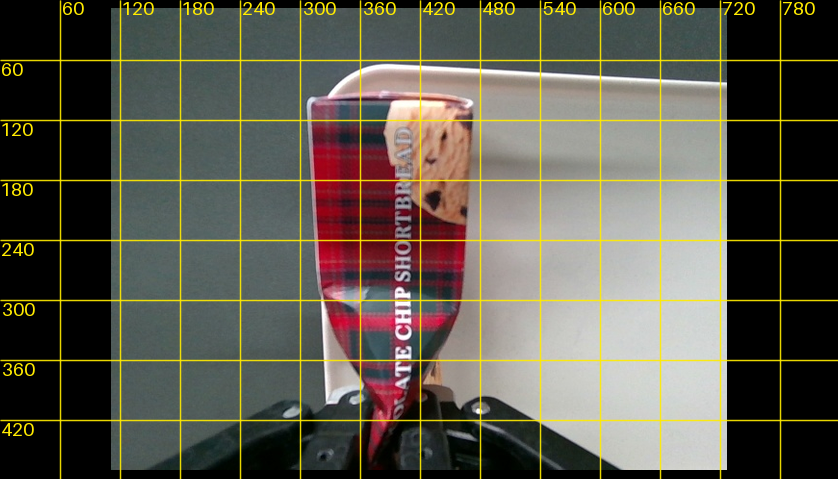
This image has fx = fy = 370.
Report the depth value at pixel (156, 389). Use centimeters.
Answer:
21.1 cm
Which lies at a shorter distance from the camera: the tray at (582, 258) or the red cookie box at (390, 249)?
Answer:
the red cookie box
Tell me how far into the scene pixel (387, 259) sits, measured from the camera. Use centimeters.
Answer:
9.4 cm
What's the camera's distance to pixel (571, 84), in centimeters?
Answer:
18.4 cm
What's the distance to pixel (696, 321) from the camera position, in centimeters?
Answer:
22.5 cm
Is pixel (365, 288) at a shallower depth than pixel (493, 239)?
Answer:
yes
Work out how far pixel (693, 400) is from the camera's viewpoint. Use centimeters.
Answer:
23.9 cm
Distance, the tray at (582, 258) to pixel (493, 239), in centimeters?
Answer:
5.3 cm
